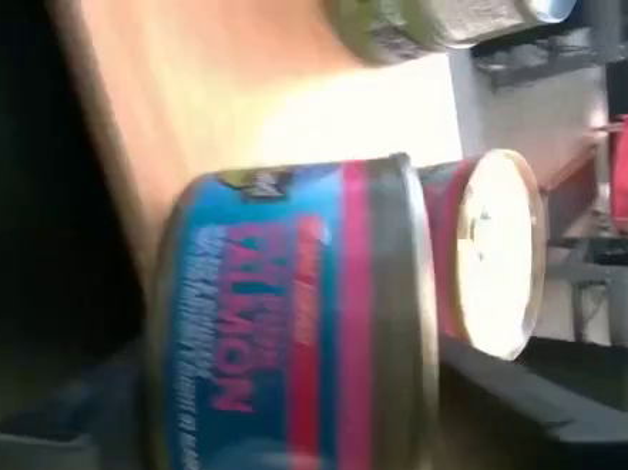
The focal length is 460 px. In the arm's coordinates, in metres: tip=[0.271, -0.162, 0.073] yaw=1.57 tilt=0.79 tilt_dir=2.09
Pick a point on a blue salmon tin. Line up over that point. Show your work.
Blue salmon tin: pixel (298, 335)
Where the gripper would land: (128, 309)
Gap right in the picture ≈ -0.025 m (as if seen from straight overhead; perspective puts the point's pixel right of the landing spot)
Gap up in the picture ≈ 0.007 m (as if seen from straight overhead; perspective puts the point's pixel below the landing spot)
Picture right, in the arm's axes = (cos(yaw), sin(yaw)) = (cos(1.57), sin(1.57)) = (0.001, 1.000)
Picture up, in the arm's axes = (-sin(yaw), cos(yaw)) = (-1.000, 0.001)
Move = gap right * picture right + gap up * picture up = -0.025 * (0.001, 1.000) + 0.007 * (-1.000, 0.001) = (-0.007, -0.025) m
Goal = tip + move = (0.271, -0.162) + (-0.007, -0.025) = (0.264, -0.187) m
Length of the move = sqrt((-0.007)^2 + (-0.025)^2) = 0.026 m
Lined up before the move (within 0.02 m)? 0.026 >= 0.02, so no
